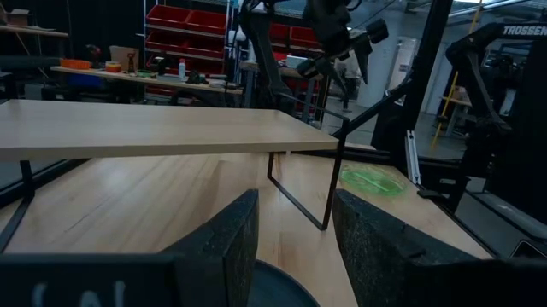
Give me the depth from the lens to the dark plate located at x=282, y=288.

Roughly 27.3 centimeters.

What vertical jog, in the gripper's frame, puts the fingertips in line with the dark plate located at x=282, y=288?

Just 16.1 centimeters down.

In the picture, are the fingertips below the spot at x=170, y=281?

No.

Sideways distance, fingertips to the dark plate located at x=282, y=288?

0.4 centimeters to the left, approximately.

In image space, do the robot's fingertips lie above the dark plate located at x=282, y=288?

Yes.

